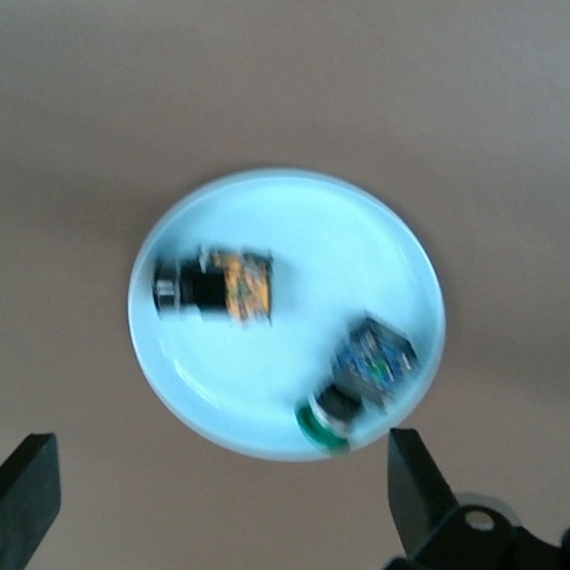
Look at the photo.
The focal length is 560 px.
How far are the gripper fingertips from the light blue plate at <349, 261>?
The Euclidean distance from the gripper fingertips to the light blue plate at <349, 261> is 0.181 m.
